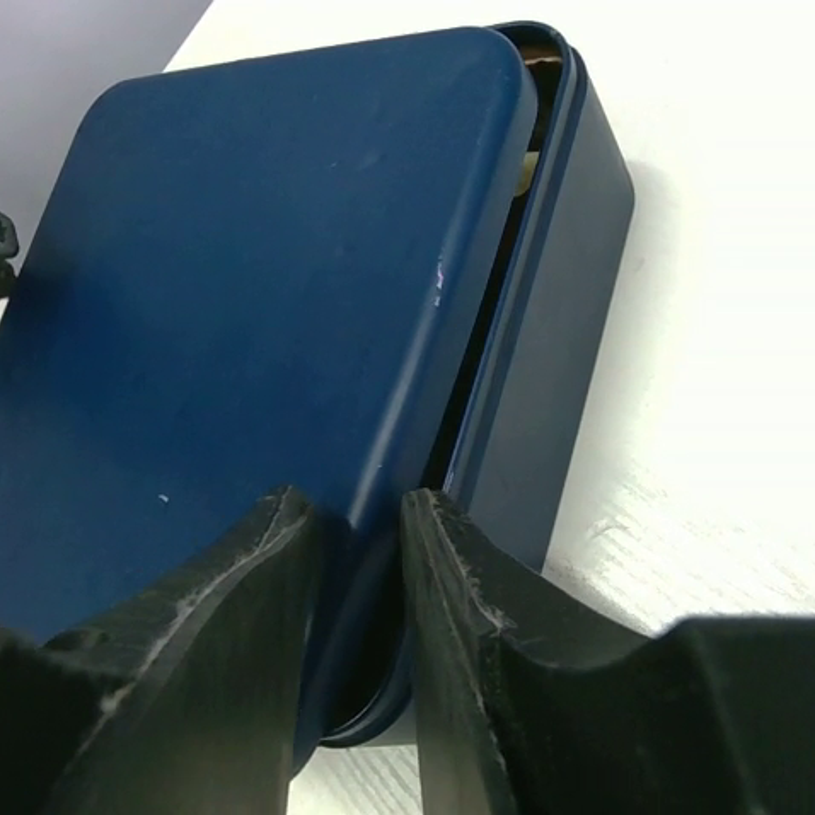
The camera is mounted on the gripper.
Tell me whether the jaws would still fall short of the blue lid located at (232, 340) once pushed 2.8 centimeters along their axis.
Yes
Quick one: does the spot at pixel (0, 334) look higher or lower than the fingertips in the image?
Higher
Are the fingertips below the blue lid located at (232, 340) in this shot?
Yes
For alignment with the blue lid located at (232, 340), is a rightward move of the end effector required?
No
